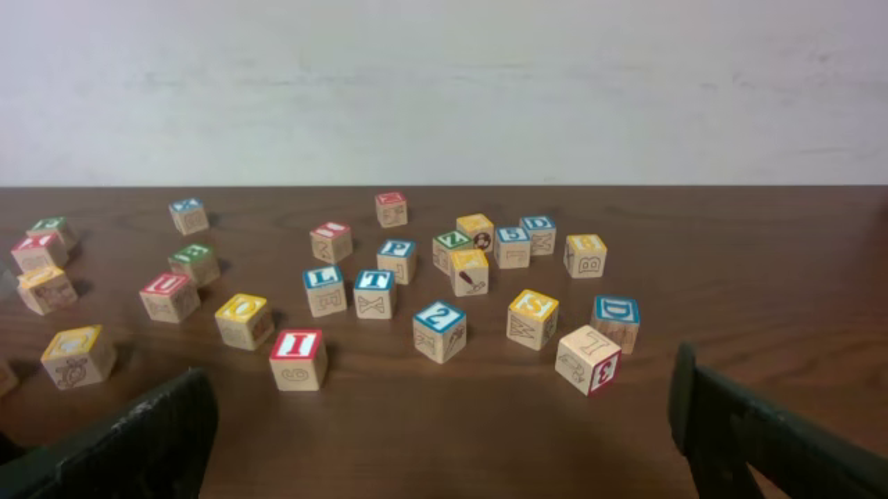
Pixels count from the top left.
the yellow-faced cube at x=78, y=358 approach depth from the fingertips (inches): 6.9
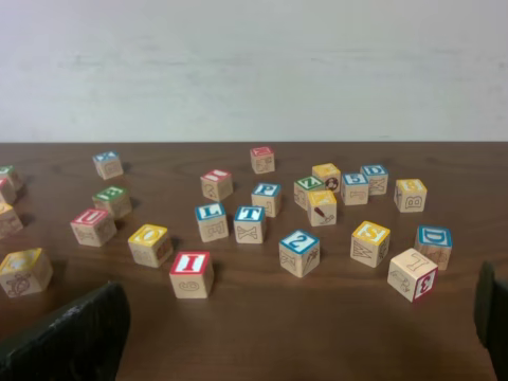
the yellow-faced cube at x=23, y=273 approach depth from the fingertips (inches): 6.9
